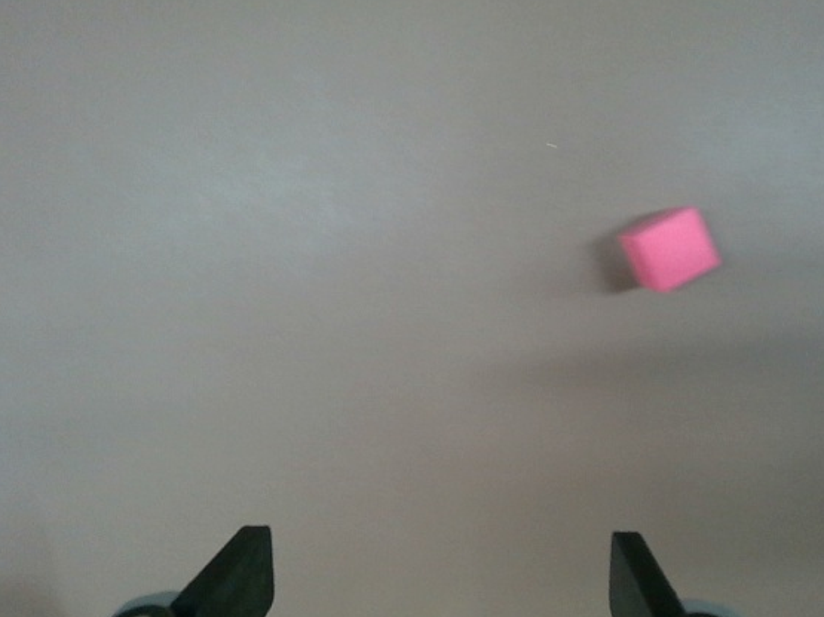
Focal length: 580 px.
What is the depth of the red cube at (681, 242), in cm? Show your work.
Real size ~ 7.5 cm
Opposite edges: (633, 267), (707, 230)
Apparent size = sqrt((707 - 633)**2 + (267 - 230)**2) = 83 px
Distance = focal length * real size / apparent size = 580 * 7.5 / 83 = 52.4 cm
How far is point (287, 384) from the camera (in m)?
0.616
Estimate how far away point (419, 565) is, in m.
0.662
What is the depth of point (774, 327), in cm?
60.7
